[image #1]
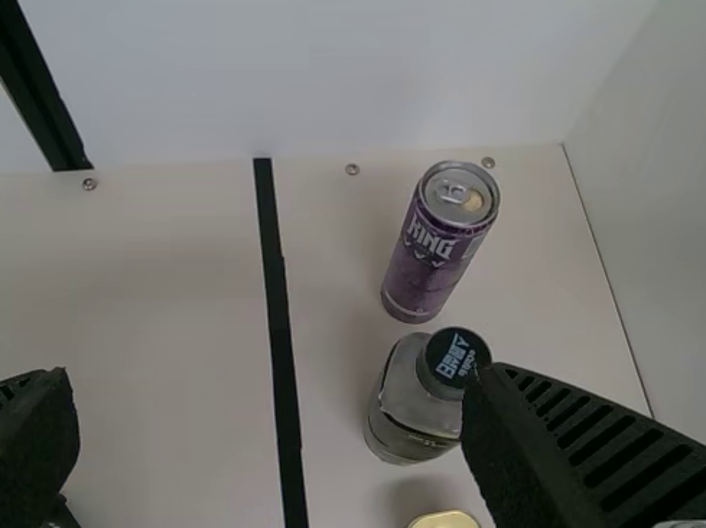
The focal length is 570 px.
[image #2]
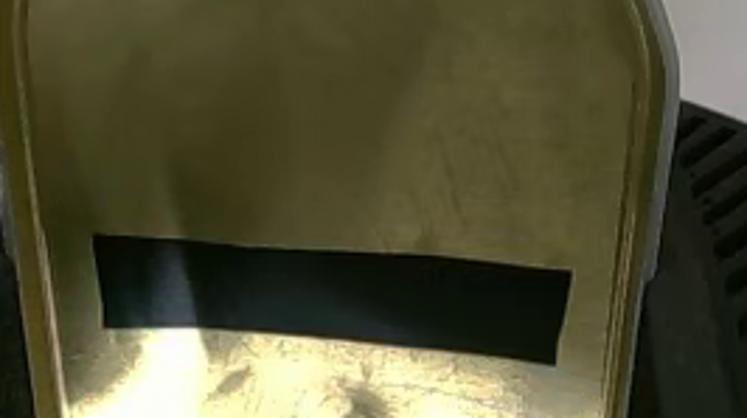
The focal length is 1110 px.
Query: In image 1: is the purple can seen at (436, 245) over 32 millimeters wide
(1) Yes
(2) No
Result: (1)
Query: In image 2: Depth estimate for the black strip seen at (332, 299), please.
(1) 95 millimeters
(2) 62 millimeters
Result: (1)
